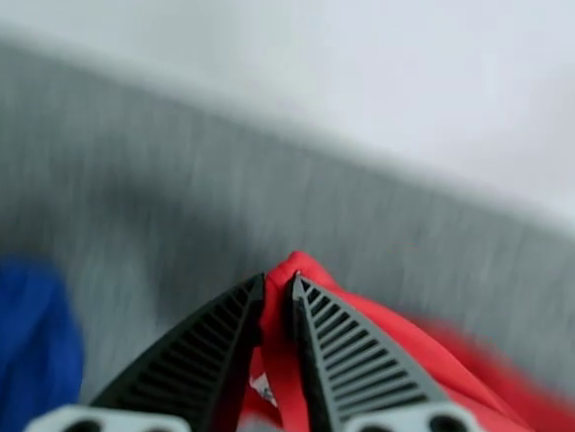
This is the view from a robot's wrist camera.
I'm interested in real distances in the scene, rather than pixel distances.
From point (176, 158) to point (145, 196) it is four centimetres.
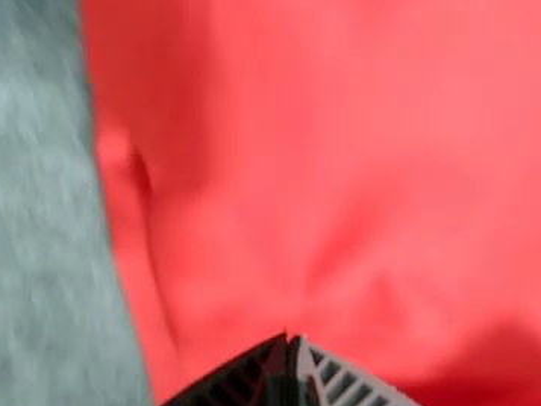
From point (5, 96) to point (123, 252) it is five centimetres.
